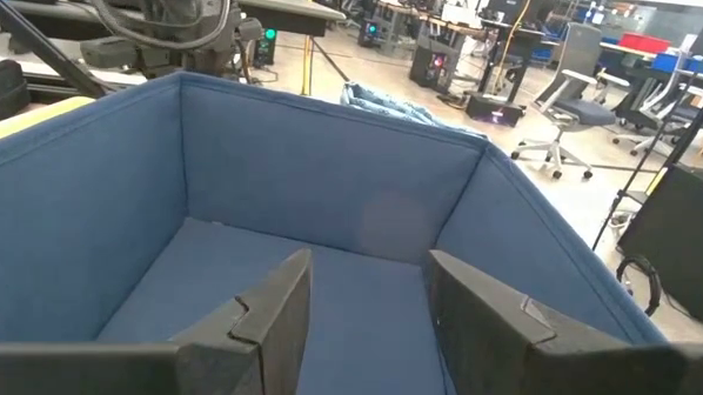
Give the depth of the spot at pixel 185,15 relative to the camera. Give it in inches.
The depth is 14.1 inches.
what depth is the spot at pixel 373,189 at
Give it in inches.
Close to 13.7 inches.
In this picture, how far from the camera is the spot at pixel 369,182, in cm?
34.5 centimeters.
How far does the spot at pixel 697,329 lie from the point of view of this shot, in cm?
Approximately 176.2 centimeters.
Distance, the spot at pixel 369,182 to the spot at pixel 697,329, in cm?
About 218.6 centimeters.
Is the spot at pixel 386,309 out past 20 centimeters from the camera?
yes
